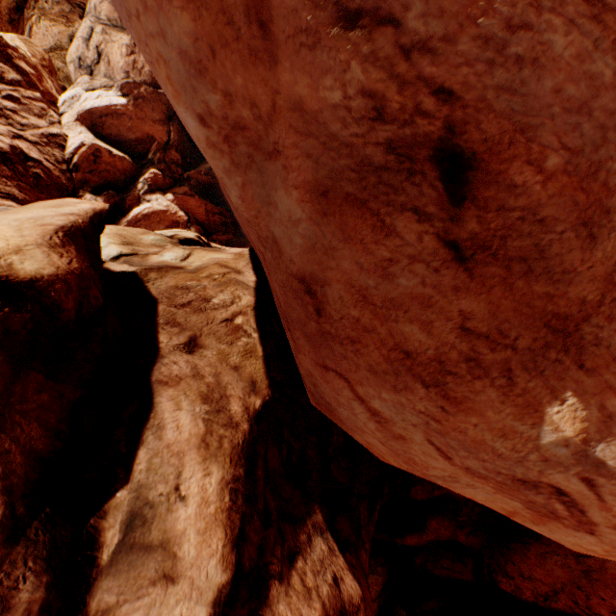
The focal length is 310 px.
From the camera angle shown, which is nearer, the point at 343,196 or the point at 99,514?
the point at 343,196

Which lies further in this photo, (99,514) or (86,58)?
(86,58)

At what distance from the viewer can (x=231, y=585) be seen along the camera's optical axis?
13.6 feet

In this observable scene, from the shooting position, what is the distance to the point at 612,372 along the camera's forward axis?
105 inches

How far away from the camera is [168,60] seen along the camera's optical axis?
3.25m

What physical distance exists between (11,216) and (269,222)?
14.0 ft

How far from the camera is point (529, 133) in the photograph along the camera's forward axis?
2203 mm

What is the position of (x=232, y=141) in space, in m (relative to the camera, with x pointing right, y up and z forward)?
(-0.91, 2.02, 3.73)

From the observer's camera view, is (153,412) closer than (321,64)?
No

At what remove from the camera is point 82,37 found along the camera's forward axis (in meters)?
24.6

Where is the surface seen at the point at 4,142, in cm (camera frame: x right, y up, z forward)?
(-1534, 834, 1555)

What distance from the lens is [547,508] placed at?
339 centimetres

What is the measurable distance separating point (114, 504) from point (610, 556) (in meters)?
6.39

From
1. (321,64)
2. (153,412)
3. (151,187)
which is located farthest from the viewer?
(151,187)

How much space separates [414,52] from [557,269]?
6.65ft

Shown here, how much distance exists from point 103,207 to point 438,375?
264 inches

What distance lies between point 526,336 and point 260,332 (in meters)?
5.11

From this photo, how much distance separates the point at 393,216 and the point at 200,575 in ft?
16.3

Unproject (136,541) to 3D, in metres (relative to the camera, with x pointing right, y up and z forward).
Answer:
(-2.24, -3.04, 4.02)

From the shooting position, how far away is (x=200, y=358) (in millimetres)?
6391

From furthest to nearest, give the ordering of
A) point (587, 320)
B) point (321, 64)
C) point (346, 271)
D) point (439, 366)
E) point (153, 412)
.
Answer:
point (153, 412) → point (346, 271) → point (439, 366) → point (587, 320) → point (321, 64)

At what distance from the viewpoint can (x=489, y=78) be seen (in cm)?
206

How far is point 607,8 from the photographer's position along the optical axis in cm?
198
